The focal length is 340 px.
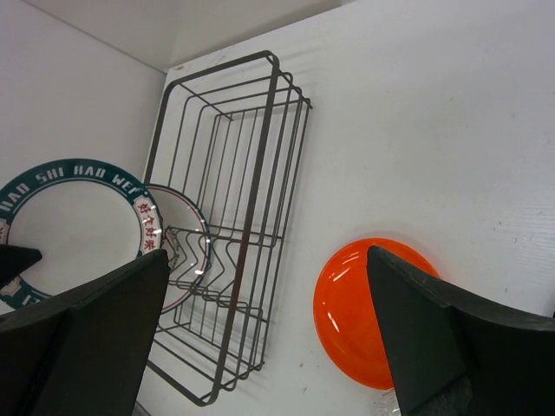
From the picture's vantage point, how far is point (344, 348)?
14.78 inches

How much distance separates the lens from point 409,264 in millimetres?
116

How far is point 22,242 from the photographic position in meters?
0.39

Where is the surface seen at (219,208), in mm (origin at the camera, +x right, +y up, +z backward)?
(-99, 4, -576)

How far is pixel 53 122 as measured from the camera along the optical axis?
2.265 feet

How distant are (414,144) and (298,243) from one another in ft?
0.61

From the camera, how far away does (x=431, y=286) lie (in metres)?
0.10

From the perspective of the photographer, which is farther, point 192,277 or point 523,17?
point 192,277

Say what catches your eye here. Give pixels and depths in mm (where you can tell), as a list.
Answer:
- green-rimmed plate (69, 217): 416 mm
- rack (238, 217)
- orange plate (360, 312): 375 mm

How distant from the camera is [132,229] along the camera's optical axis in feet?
1.50

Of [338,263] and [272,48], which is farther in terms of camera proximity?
[272,48]

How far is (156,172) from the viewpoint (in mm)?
748

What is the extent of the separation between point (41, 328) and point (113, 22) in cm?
75.6

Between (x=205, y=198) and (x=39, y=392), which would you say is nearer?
(x=39, y=392)

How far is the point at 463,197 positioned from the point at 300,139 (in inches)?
9.11

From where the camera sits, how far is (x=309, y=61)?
505 mm

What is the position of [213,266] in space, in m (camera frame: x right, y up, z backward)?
(-0.106, -0.091, -0.557)

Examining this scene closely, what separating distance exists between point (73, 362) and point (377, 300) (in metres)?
0.10
